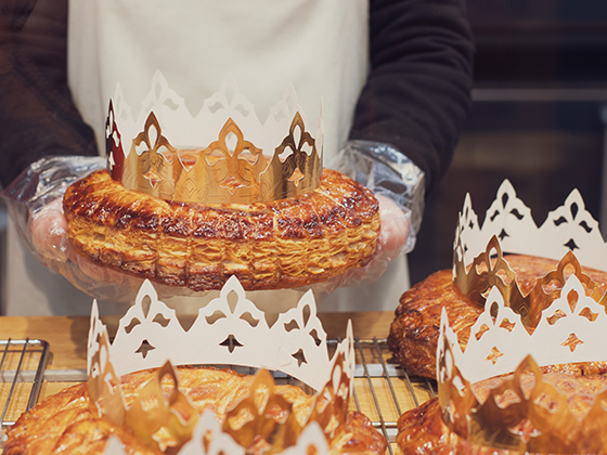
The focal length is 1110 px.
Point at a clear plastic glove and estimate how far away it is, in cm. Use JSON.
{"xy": [53, 225], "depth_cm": 102.7}
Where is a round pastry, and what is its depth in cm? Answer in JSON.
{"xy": [224, 234], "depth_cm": 93.4}
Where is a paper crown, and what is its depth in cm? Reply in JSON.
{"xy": [214, 147], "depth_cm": 97.0}
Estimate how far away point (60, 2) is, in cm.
126.2
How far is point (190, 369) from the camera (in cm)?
90.1
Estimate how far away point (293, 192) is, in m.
0.991
